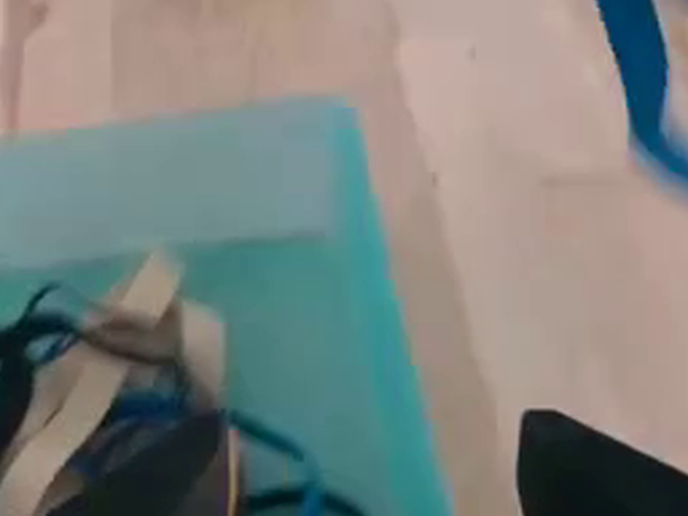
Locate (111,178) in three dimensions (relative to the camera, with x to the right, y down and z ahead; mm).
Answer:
(-98, -33, 361)

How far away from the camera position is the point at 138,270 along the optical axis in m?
0.327

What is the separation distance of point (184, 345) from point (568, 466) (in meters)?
0.231

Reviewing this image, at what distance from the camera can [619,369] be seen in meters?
0.333

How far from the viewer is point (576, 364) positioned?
33.4cm

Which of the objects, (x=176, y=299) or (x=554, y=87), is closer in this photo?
(x=176, y=299)

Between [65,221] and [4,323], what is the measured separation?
0.165 feet

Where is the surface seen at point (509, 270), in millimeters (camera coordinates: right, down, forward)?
(66, 5, 360)

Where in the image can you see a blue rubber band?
[659,25]

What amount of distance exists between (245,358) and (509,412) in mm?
101

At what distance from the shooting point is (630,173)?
1.277ft

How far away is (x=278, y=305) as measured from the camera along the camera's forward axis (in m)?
0.350

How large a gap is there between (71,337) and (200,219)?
8.3 cm

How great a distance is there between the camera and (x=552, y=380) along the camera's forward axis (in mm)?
330

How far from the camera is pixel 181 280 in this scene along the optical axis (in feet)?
1.167

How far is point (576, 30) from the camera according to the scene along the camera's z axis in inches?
17.48

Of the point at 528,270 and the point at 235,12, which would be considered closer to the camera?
the point at 528,270

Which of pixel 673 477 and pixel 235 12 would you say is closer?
pixel 673 477
